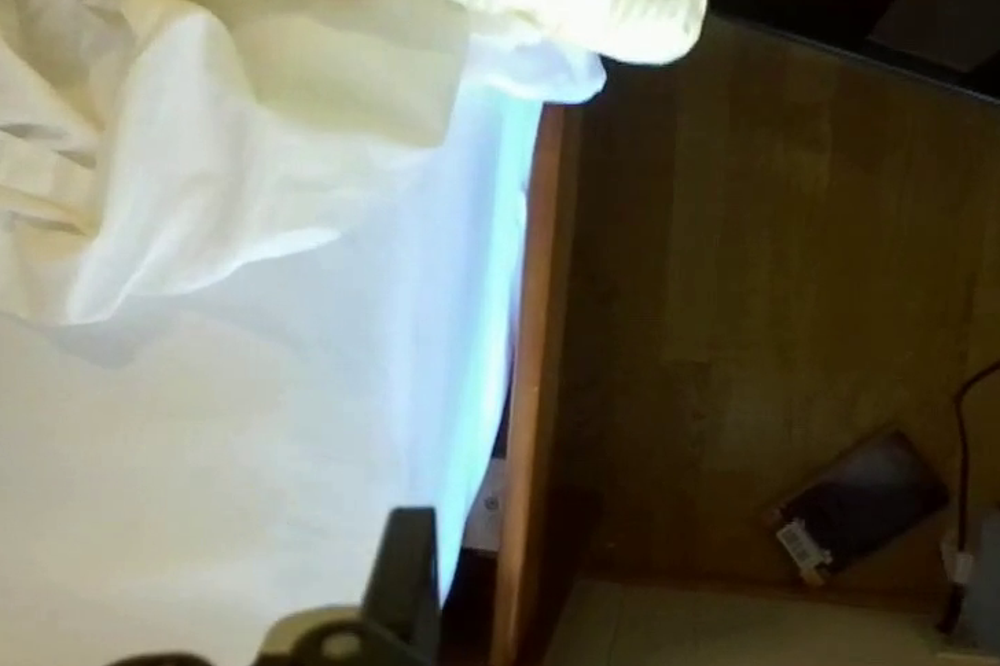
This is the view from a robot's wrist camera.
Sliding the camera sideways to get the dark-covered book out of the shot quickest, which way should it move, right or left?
left
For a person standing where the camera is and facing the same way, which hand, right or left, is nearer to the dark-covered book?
right
